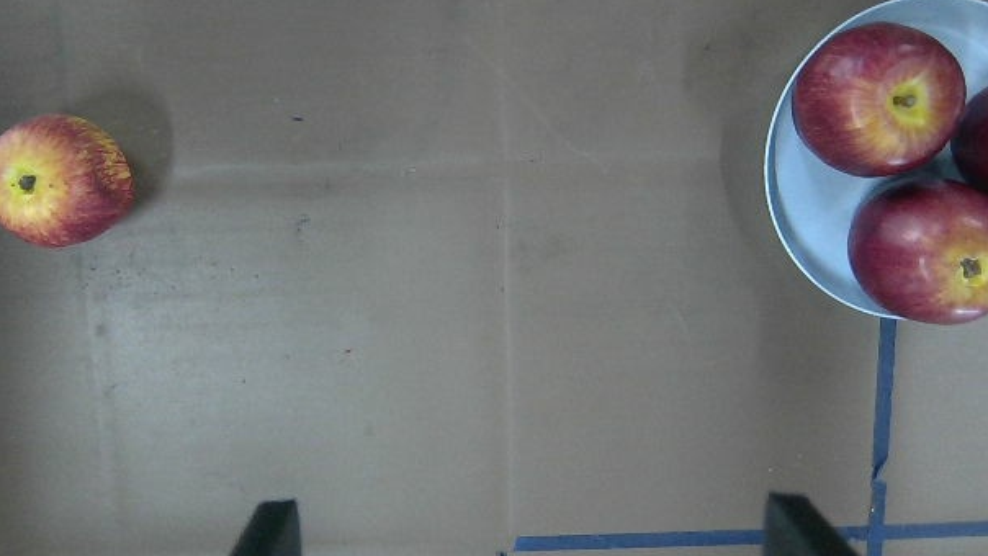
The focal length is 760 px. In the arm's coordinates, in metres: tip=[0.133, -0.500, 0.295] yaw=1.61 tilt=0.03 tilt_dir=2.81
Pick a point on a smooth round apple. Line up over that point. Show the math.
Smooth round apple: pixel (880, 94)
Going straight down, the gripper lands at: (490, 303)
Error right in the picture ~ 0.191 m
Error up in the picture ~ 0.111 m
Picture right, in the arm's axes = (cos(yaw), sin(yaw)) = (cos(1.61), sin(1.61)) = (-0.039, 0.999)
Picture up, in the arm's axes = (-sin(yaw), cos(yaw)) = (-0.999, -0.039)
Move = error right * picture right + error up * picture up = 0.191 * (-0.039, 0.999) + 0.111 * (-0.999, -0.039) = (-0.118, 0.186) m
Target = tip + move = (0.133, -0.500) + (-0.118, 0.186) = (0.015, -0.314) m
Distance to move = sqrt((-0.118)**2 + 0.186**2) = 0.220 m
Already lined up (within 0.02 m)? 0.220 >= 0.02, so no
